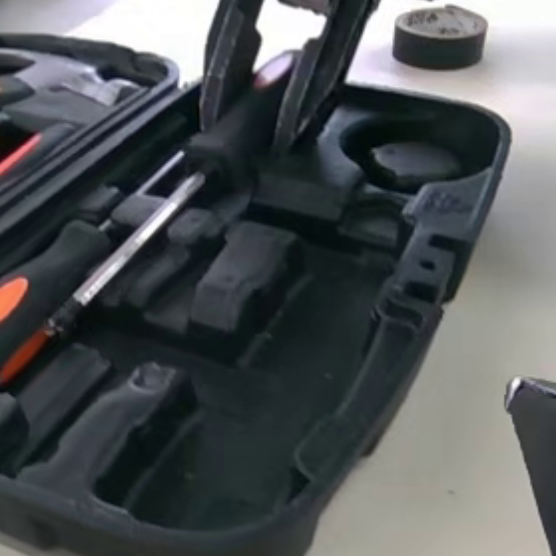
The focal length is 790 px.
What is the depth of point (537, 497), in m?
0.097
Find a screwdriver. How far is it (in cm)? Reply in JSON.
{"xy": [20, 311], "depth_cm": 22.8}
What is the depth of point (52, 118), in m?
0.327
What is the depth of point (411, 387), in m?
0.230
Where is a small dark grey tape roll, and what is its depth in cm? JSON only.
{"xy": [437, 38], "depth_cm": 40.8}
